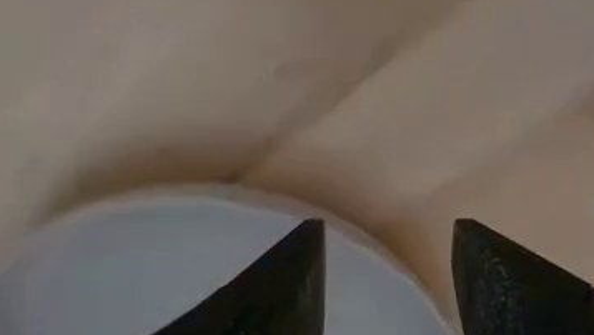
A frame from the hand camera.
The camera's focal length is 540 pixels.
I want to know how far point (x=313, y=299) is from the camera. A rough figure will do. 0.09 m
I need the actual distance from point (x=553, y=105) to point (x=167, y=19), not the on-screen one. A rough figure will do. 0.12 m
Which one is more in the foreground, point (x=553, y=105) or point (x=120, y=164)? point (x=553, y=105)
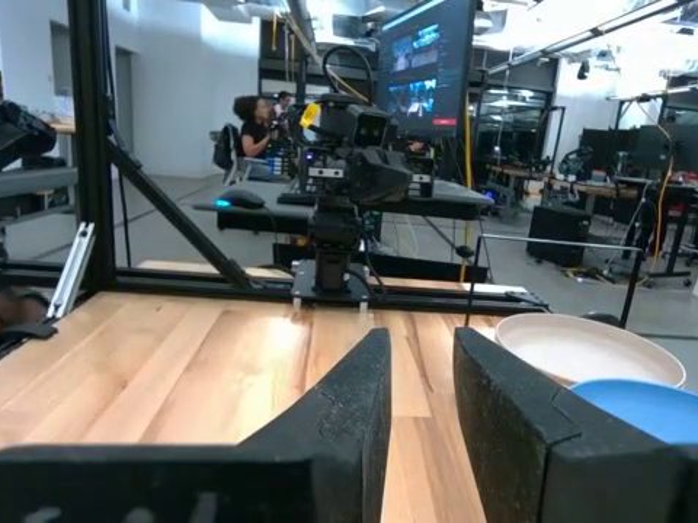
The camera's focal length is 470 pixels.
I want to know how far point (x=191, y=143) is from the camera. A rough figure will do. 5.17 m
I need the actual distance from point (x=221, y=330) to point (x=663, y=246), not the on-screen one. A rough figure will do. 4.20 m
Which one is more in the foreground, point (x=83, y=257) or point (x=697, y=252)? point (x=83, y=257)
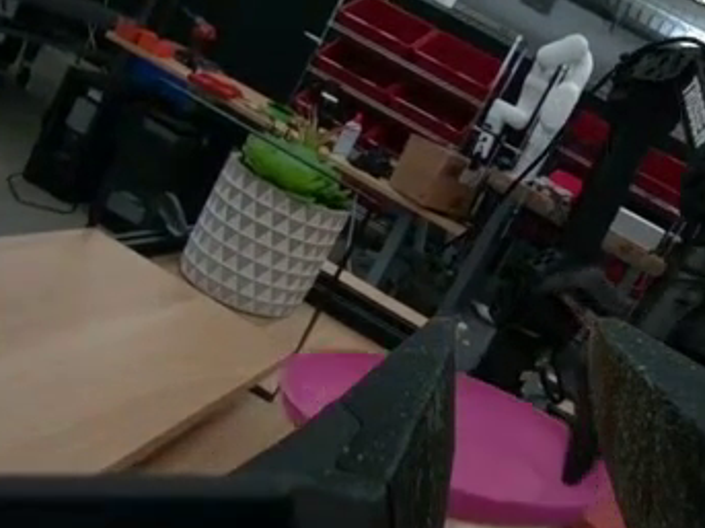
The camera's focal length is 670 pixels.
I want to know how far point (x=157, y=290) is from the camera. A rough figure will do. 0.52 m
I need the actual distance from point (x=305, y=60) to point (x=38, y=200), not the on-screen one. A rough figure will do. 1.52 m
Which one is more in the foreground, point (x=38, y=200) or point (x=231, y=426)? point (x=231, y=426)
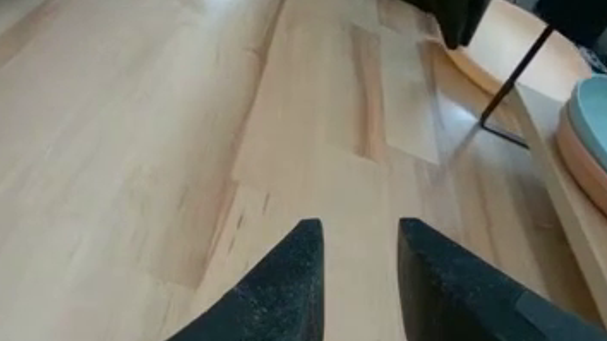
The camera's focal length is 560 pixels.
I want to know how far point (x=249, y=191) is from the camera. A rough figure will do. 0.28 m
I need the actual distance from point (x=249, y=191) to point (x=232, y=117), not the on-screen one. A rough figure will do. 0.06 m
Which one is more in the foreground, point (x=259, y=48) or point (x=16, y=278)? point (x=16, y=278)
